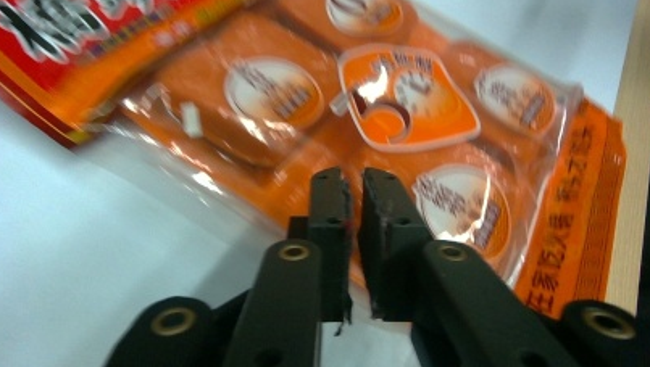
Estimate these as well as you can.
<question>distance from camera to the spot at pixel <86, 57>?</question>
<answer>134 millimeters</answer>
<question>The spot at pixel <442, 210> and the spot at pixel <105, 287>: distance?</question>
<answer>107 millimeters</answer>
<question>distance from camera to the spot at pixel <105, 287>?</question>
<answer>108 millimeters</answer>
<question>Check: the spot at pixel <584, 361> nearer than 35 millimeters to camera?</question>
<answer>nope</answer>
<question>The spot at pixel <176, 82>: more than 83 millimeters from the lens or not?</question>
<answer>yep</answer>
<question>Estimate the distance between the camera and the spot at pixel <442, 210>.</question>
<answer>103 millimeters</answer>
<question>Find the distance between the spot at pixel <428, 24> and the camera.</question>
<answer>166 millimeters</answer>
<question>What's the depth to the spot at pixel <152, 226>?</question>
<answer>120 millimeters</answer>
